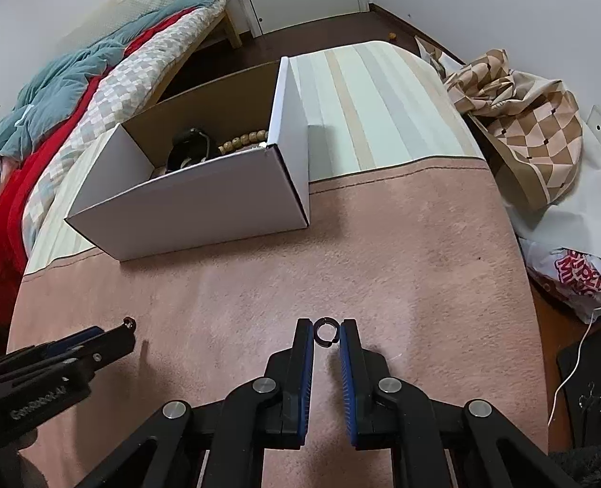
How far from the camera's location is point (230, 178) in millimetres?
153

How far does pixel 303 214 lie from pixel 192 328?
0.103m

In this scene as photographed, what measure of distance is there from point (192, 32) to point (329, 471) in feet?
4.727

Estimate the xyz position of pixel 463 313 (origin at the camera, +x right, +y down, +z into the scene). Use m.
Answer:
(0.087, 0.037, 0.137)

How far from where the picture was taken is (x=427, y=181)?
18.8 cm

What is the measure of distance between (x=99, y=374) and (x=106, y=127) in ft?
1.836

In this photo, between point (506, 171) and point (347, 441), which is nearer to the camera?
point (347, 441)

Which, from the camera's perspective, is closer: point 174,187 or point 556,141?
point 174,187

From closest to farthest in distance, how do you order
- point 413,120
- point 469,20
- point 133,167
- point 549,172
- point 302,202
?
point 302,202, point 413,120, point 133,167, point 549,172, point 469,20

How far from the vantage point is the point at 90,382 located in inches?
6.89

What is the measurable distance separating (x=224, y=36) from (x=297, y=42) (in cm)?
70.9

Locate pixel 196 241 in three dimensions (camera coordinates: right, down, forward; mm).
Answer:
(-76, -2, 204)

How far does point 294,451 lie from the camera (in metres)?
0.123

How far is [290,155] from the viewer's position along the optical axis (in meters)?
0.159

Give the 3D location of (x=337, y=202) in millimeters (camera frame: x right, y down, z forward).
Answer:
(25, -28, 198)

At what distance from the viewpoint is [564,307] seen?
44.4 cm

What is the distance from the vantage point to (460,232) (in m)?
0.162

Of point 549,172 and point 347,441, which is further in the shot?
point 549,172

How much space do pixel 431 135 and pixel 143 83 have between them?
76.4 cm

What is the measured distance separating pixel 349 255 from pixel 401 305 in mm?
44

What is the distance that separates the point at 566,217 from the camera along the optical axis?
0.396m

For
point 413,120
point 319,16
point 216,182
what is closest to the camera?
point 216,182

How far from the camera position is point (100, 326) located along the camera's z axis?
0.201 meters
